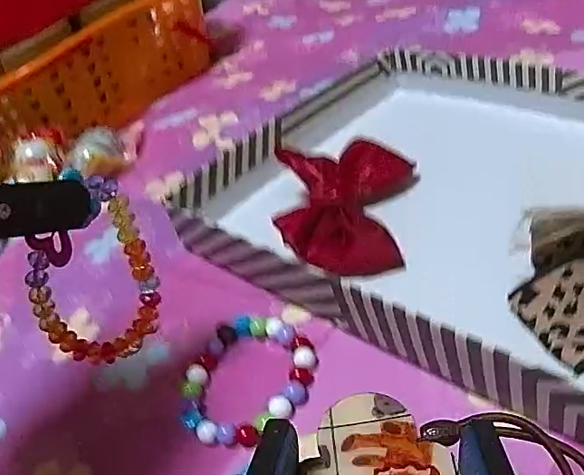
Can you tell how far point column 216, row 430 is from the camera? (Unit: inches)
approximately 8.8 inches
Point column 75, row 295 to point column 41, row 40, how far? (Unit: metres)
approximately 0.301 metres
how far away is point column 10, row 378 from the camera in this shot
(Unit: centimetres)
approximately 30.7 centimetres
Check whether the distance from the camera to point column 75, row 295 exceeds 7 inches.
yep
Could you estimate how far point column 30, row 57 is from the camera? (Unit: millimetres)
approximately 503 millimetres
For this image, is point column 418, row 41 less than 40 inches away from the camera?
yep
